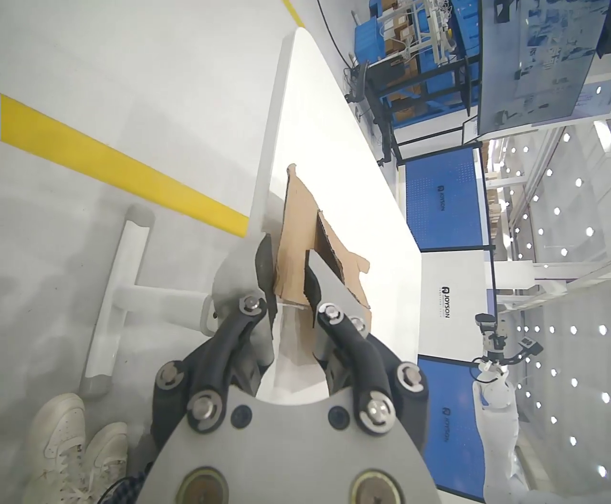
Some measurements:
- Does the point at [268, 61] lie farther from the camera than the carton at [299, 239]? Return a boolean.
- True
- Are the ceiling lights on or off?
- on
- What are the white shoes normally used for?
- wearing on the feet
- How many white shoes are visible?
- two
